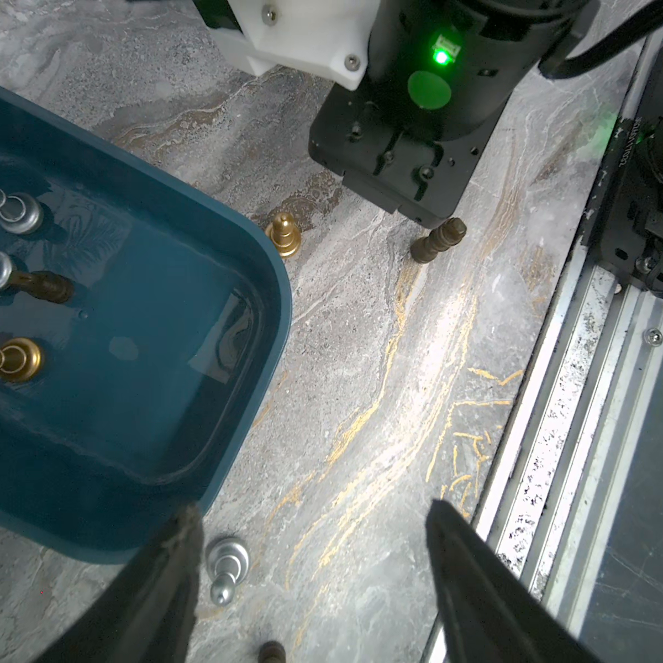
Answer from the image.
The displacement from the fingertips to the silver pawn at (x=18, y=210) in the end-effector frame is 7 inches left, 2 inches up and 6 inches forward.
To reach the dark teal storage box at (x=73, y=457), the hand has to go left.
From where the picture was taken, the dark teal storage box at (x=73, y=457) is about 9 inches away.
